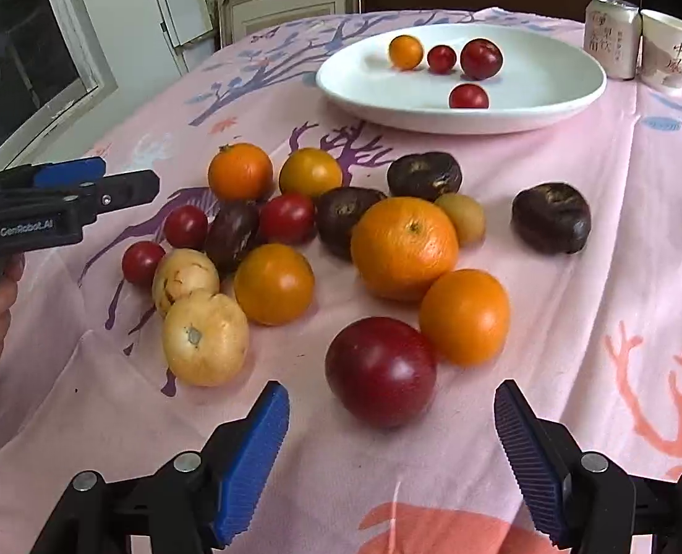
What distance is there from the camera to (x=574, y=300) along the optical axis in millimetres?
150

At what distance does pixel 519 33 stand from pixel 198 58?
4.735 ft

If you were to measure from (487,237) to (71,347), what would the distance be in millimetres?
274

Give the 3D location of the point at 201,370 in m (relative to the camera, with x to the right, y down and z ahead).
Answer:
(-0.060, 0.039, 0.152)

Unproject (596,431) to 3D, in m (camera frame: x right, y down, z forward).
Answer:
(0.095, 0.059, 0.112)

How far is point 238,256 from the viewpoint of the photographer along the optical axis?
19.8cm

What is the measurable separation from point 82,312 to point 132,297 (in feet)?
0.17

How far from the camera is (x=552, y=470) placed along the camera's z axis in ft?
0.21

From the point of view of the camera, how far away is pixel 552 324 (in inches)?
5.73

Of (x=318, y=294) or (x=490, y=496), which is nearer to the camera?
(x=490, y=496)

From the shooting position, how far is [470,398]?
13.6cm

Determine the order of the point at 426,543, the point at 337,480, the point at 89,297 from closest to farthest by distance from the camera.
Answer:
the point at 426,543
the point at 337,480
the point at 89,297

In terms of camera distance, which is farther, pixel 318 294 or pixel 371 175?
pixel 371 175

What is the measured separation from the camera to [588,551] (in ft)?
0.14

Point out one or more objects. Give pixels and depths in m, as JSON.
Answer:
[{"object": "dark red plum", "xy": [381, 371], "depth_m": 0.122}, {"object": "plate", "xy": [563, 107], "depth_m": 0.197}]

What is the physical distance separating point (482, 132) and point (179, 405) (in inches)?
9.46

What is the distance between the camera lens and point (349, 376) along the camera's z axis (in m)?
0.13

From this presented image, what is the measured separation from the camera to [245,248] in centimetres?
19.9
